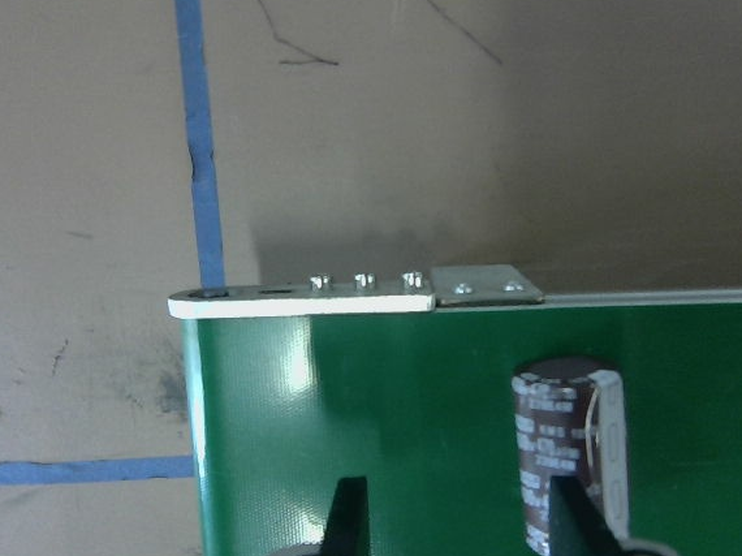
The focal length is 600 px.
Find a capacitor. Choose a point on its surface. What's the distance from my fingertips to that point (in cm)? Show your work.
Where the fingertips would meet: at (456, 511), depth: about 16.0 cm
Capacitor: at (569, 397), depth: about 17.4 cm
Ahead = object depth - fingertip depth = 17.4 - 16.0 = 1.4 cm
Right of the fingertips: about 3.4 cm
Down from the fingertips: about -2.8 cm
Distance = sqrt(ahead^2 + right^2 + down^2) = sqrt(1.4^2 + 3.4^2 + (-2.8)^2) = 4.6 cm
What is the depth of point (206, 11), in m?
0.233
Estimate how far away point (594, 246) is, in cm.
24.6
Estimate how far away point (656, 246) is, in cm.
24.6
